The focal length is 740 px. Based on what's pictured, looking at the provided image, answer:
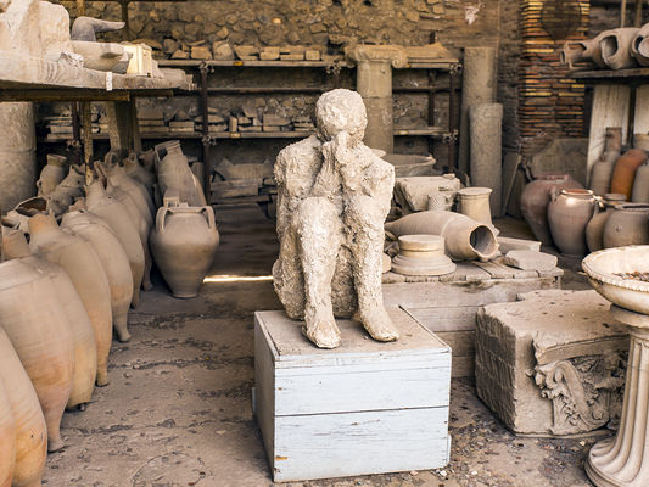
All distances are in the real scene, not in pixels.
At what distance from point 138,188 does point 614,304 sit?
3.82 metres

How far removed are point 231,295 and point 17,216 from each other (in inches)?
69.8

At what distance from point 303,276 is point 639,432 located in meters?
1.40

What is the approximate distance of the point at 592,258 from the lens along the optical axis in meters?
2.91

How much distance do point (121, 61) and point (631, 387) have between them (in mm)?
2972

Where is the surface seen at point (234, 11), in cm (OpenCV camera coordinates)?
(-102, -262, 834)

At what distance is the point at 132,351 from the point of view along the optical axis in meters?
4.15

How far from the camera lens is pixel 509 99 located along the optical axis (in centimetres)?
857

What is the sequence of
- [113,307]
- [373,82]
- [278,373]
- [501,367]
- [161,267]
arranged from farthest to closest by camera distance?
1. [373,82]
2. [161,267]
3. [113,307]
4. [501,367]
5. [278,373]

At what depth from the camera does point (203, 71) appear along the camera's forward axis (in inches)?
312

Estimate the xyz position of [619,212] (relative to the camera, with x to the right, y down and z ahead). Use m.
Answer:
(2.30, -0.24, 5.73)

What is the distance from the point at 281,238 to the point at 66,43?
3.93 feet

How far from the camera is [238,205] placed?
827 centimetres

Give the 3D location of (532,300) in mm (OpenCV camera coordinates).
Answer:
(1008, 274, 3553)

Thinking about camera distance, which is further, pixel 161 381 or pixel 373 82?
pixel 373 82

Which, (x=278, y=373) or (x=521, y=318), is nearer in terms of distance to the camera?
(x=278, y=373)

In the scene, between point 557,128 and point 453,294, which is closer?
point 453,294

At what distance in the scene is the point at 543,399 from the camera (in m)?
3.12

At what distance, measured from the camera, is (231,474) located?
284 cm

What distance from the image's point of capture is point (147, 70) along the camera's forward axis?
4525 mm

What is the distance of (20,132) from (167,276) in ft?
8.15

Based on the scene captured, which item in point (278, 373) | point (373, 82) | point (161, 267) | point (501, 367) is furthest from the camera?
point (373, 82)

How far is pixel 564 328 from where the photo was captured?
3.15 metres
